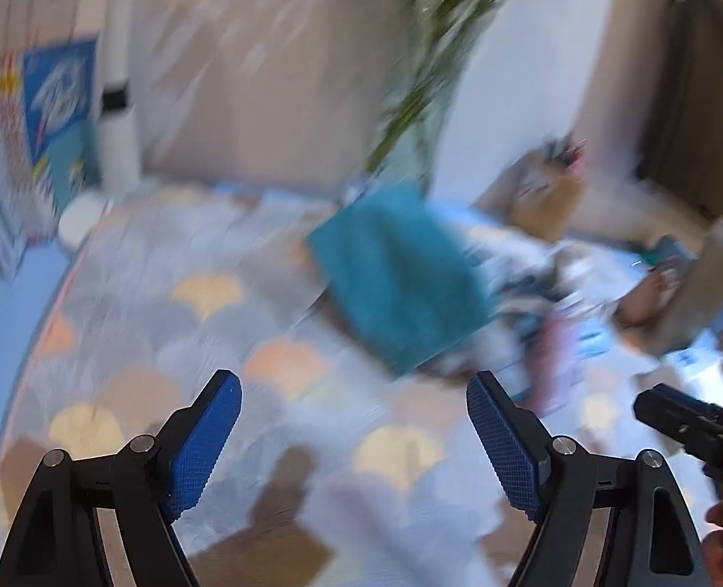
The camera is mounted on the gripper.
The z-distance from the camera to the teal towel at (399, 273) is 23 centimeters.
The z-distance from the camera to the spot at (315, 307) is 27 centimeters.
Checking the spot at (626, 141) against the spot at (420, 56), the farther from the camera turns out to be the spot at (626, 141).
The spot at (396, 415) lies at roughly 21 centimeters from the camera.
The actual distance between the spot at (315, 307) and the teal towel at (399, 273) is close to 8 centimeters.
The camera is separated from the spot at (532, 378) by 22 centimeters.
